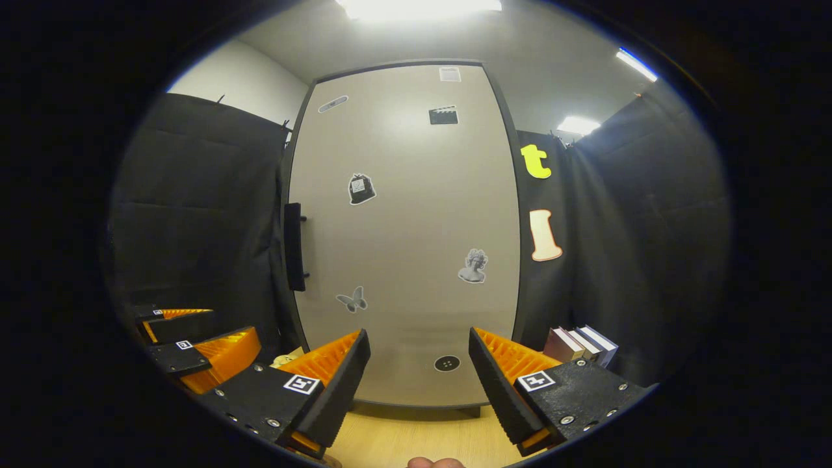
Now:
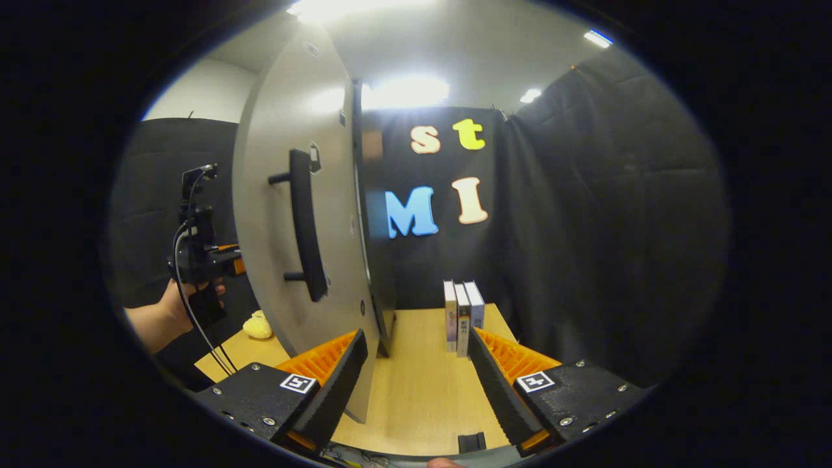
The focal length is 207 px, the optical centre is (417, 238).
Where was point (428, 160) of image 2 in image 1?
hidden
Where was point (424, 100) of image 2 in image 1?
hidden
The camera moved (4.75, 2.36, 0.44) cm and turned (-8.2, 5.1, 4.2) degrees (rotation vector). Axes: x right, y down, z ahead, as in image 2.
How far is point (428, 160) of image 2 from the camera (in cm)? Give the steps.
Same point in image 1: hidden, so can't triangulate
Depth by eye ≈ 114.2 cm
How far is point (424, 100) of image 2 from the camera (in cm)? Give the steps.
Same point in image 1: hidden, so can't triangulate
Depth by eye ≈ 121.5 cm
